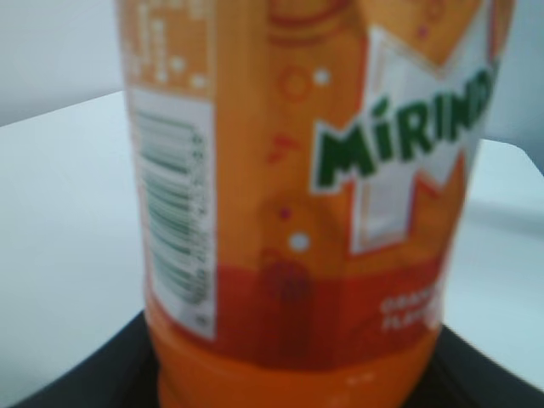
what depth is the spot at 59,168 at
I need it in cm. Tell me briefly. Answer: The spot at 59,168 has a depth from the camera of 34.0 cm.
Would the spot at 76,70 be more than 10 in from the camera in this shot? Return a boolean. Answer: true
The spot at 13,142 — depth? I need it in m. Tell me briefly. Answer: Looking through the camera, the spot at 13,142 is about 0.359 m away.
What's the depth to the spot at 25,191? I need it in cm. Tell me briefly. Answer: Looking through the camera, the spot at 25,191 is about 30.4 cm away.
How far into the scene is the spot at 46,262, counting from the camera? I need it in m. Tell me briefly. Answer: Looking through the camera, the spot at 46,262 is about 0.248 m away.
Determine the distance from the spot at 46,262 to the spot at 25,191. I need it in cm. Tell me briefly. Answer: The spot at 46,262 and the spot at 25,191 sit about 8.4 cm from each other.
